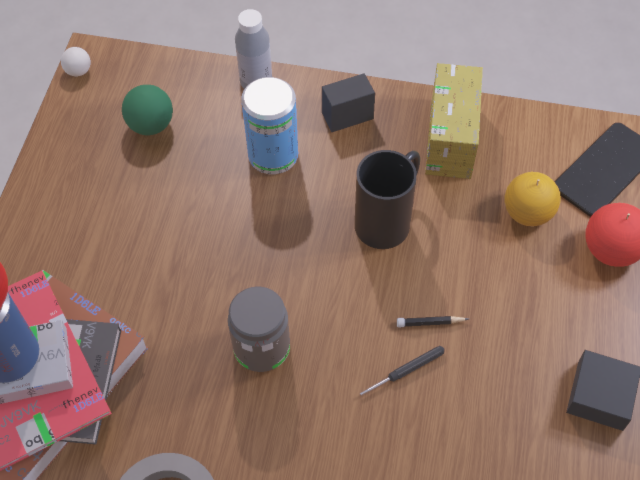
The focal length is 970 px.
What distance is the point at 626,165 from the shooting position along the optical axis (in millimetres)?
1256

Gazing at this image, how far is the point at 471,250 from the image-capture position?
1202 millimetres

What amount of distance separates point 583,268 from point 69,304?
24.37 inches

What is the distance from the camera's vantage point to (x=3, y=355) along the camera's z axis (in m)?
0.975

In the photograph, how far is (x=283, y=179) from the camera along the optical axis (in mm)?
1259

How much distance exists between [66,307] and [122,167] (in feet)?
0.741

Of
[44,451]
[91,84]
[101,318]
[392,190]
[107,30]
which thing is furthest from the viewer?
[107,30]

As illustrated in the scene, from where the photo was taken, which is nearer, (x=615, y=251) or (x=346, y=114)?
(x=615, y=251)

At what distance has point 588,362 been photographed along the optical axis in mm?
1086

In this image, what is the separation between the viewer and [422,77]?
7.815 ft

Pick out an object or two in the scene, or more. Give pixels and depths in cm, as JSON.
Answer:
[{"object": "pencil", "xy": [429, 321], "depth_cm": 114.1}, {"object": "mug", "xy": [385, 213], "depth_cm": 113.3}]

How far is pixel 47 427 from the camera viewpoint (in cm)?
102.7

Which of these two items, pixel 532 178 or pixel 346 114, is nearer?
pixel 532 178

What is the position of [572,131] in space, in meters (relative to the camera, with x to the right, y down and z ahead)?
(0.337, -0.145, 1.295)

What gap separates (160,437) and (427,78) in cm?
150.4

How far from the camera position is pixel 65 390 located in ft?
3.441

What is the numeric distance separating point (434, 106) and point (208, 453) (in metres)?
0.508

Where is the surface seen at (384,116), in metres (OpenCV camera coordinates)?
(0.087, -0.167, 1.311)
